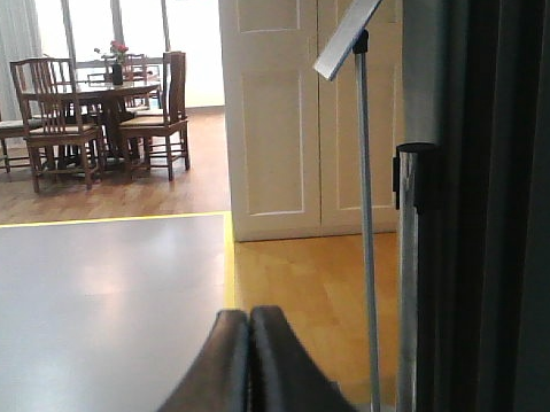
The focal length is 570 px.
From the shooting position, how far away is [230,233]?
3109 millimetres

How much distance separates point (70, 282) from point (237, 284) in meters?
0.789

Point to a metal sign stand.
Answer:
(363,183)

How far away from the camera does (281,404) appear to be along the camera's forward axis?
0.080m

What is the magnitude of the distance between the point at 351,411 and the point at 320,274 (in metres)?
2.508

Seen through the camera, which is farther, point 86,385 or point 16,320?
point 16,320

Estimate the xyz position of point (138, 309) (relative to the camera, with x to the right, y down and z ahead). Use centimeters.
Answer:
(-56.6, 42.9, 232.5)

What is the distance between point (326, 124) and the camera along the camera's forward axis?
9.424 ft

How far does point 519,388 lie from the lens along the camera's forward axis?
0.399 metres

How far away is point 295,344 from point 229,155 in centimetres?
281.2

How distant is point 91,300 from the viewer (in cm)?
242.3

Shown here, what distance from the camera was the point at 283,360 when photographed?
0.092m

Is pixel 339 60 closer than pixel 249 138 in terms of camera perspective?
Yes

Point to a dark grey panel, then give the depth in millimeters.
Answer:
(535,230), 348 millimeters

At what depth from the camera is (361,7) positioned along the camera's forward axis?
1121mm

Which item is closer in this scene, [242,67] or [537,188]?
[537,188]

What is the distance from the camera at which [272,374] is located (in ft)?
0.291

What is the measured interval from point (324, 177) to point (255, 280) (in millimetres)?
725

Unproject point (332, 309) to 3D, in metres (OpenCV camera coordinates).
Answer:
(0.228, 0.413, 2.275)
